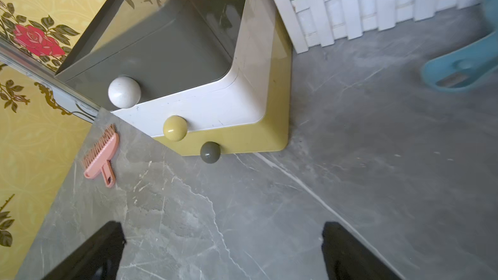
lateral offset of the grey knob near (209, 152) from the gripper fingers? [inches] Left by 0.5 inches
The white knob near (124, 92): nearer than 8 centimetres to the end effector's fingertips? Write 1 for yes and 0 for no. 0
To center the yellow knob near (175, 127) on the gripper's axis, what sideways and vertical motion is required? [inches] Left by 2.0 inches; down by 1.5 inches
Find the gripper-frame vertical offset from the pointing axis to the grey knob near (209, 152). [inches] Down by 3.5 inches
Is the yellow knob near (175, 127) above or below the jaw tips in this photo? Above
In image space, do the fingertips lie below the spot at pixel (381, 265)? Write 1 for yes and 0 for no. 0
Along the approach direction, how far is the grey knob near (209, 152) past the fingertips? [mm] Approximately 173 millimetres
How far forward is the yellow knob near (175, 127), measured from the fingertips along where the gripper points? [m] Approximately 0.149 metres
